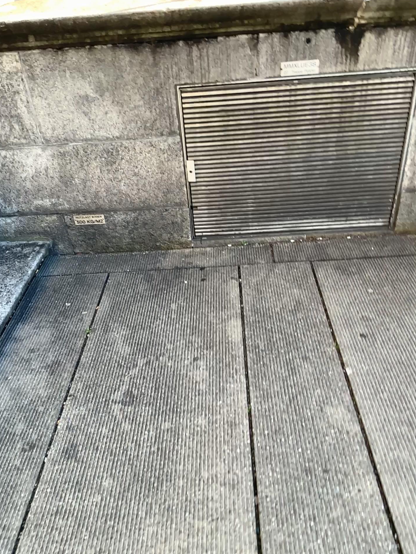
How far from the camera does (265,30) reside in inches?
82.7

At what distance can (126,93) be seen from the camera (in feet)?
7.52

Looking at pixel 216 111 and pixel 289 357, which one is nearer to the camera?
pixel 289 357

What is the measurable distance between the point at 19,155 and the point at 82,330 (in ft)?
3.42

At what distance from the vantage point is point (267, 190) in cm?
258

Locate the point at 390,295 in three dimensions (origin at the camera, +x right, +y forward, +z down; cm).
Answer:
(90, 230, 9)

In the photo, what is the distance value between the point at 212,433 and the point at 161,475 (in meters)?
0.24

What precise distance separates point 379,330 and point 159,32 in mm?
1670

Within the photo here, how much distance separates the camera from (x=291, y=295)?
7.77ft

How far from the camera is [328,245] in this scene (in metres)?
2.70

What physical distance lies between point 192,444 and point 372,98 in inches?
71.4

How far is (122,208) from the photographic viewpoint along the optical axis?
2673 mm

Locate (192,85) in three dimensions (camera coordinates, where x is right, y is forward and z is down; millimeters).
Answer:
(-75, 2260, -939)

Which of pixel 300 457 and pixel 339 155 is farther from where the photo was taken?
pixel 339 155

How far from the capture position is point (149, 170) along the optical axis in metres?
2.53

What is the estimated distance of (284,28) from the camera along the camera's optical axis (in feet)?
6.88

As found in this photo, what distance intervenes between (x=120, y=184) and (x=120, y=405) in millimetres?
1271

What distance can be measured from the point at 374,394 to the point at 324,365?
23 cm

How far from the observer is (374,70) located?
2.19 meters

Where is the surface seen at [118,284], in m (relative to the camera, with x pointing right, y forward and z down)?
(-0.50, 2.57, 0.04)

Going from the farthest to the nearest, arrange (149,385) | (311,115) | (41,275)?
(41,275) > (311,115) > (149,385)

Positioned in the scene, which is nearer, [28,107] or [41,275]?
[28,107]

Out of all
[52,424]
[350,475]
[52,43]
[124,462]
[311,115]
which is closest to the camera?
[350,475]
